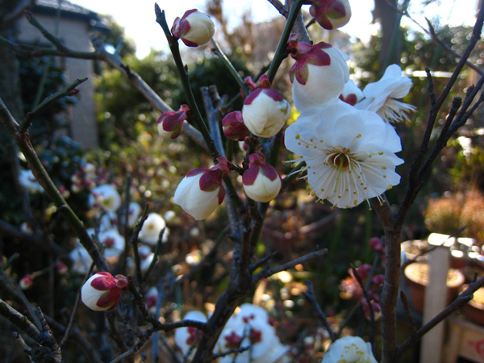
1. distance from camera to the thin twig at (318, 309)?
Approx. 12.6 centimeters
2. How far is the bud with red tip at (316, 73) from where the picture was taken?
Approx. 7.9 centimeters
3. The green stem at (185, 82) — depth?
Approx. 8.3 centimeters
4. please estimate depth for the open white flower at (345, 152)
Approx. 9.8 centimeters
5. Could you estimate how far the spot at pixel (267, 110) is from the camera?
Approx. 7.6 centimeters
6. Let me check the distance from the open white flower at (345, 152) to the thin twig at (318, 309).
Approx. 5.5 centimeters
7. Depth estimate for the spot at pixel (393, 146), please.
Approx. 8.6 centimeters
